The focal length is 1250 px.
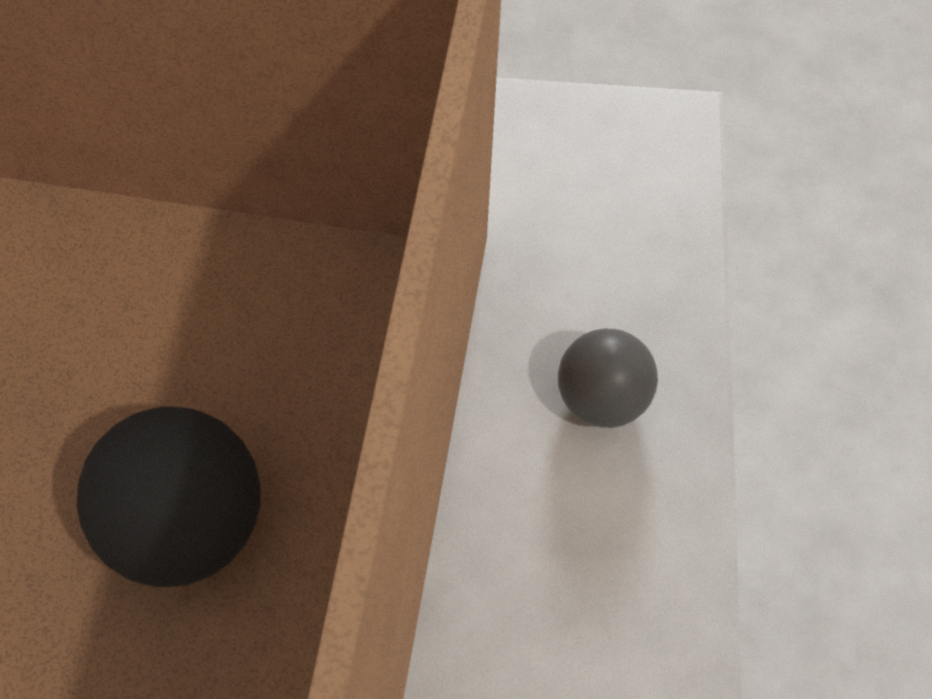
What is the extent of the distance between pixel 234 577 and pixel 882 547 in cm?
85.7

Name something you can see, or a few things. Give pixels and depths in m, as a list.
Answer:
- ball (608, 378): 0.416 m

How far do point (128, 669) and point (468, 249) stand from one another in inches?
6.79

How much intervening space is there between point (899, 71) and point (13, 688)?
1237mm

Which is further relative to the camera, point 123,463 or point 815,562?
point 815,562

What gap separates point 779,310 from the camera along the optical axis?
1.24m

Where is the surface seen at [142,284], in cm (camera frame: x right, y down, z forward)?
(-12.0, -2.4, 46.3)

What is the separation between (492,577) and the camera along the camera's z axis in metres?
0.42

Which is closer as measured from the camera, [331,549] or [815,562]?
[331,549]

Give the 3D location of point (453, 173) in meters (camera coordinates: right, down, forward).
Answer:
(-0.003, -0.041, 0.294)

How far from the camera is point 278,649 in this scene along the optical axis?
403 millimetres

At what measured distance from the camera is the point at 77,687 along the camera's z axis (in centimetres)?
39.7

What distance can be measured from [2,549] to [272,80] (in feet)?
0.59

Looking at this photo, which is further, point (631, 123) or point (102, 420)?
point (631, 123)

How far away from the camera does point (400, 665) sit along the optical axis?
364 millimetres

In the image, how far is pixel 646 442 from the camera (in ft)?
1.45

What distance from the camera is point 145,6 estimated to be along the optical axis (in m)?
0.38

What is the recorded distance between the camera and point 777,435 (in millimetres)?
1182
